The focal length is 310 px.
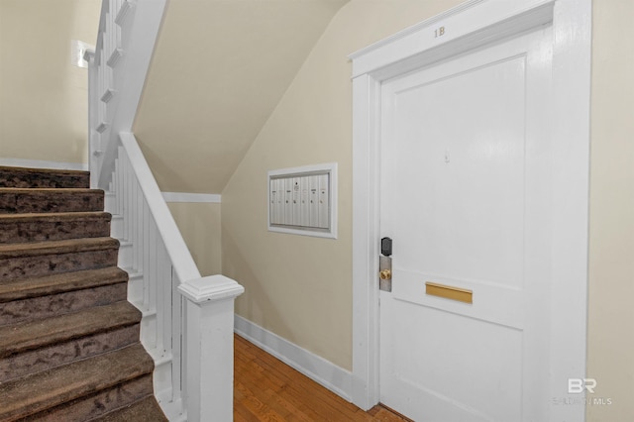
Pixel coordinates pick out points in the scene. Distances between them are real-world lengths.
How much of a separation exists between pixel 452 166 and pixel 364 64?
788mm

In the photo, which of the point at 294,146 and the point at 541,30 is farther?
the point at 294,146

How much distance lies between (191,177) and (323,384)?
2.01 metres

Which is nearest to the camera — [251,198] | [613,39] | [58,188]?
[613,39]

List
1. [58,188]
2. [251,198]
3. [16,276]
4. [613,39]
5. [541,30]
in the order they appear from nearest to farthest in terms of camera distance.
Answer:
1. [613,39]
2. [541,30]
3. [16,276]
4. [58,188]
5. [251,198]

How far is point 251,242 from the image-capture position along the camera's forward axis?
9.24 ft

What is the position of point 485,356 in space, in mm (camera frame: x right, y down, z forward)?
(817, 702, 1511)

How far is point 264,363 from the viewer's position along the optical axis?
241 cm

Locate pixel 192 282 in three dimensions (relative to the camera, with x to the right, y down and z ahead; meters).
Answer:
(-0.47, 0.27, 1.18)

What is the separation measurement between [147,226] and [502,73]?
1902 mm

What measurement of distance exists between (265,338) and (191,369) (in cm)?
149

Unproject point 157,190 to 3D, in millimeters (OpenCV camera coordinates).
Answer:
(-842, -107, 1644)

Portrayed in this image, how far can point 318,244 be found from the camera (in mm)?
2188

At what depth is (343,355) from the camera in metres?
2.01

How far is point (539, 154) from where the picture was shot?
1343 mm

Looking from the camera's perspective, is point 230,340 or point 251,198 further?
point 251,198

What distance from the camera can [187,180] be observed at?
2820mm

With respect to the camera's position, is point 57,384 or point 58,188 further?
point 58,188

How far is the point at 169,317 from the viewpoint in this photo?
146 centimetres

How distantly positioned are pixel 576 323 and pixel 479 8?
136 centimetres

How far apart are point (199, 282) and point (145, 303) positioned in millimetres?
787

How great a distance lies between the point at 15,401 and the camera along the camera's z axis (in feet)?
3.82

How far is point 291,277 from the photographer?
240 centimetres
